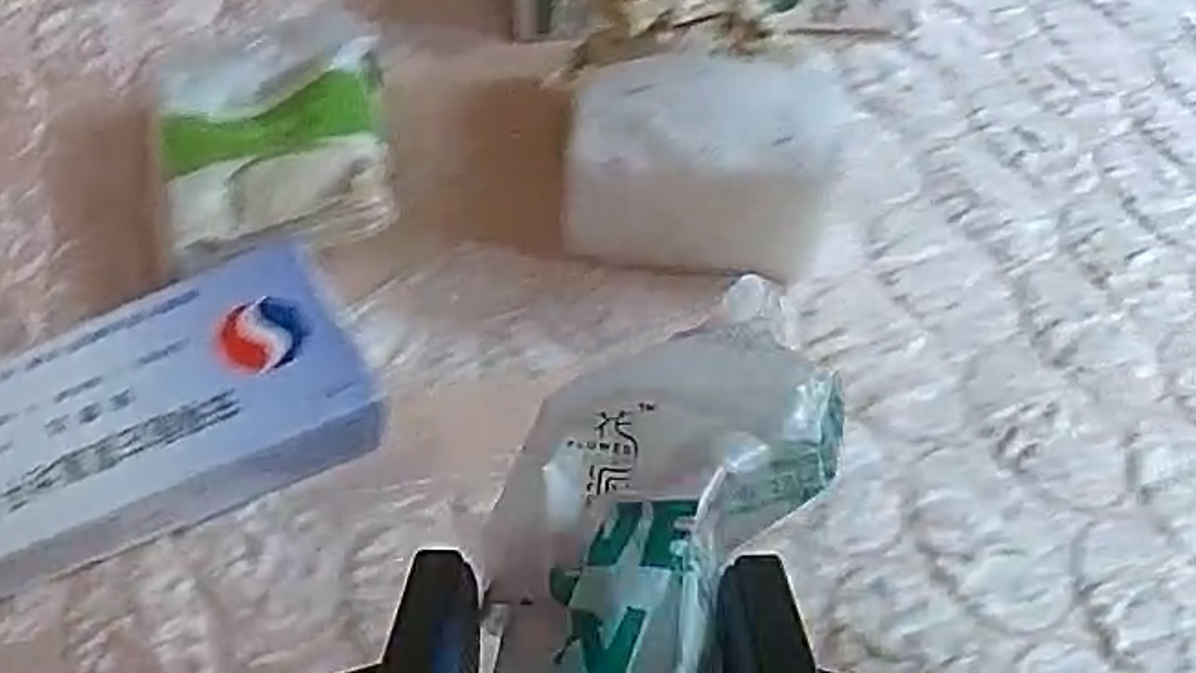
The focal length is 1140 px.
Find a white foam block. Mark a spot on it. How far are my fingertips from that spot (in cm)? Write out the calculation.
Where the fingertips would meet: pixel (591, 617), depth ~ 13.1 cm
White foam block: pixel (696, 160), depth ~ 22.8 cm
Forward = object depth - fingertip depth = 22.8 - 13.1 = 9.7 cm
Right of the fingertips ~ 2.1 cm
Down from the fingertips ~ -6.7 cm
Total distance = sqrt(forward**2 + right**2 + down**2) = sqrt(9.7**2 + 2.1**2 + (-6.7)**2) = 12.0 cm
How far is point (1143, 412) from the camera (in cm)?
24.0
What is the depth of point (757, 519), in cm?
11.9
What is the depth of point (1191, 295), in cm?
26.6
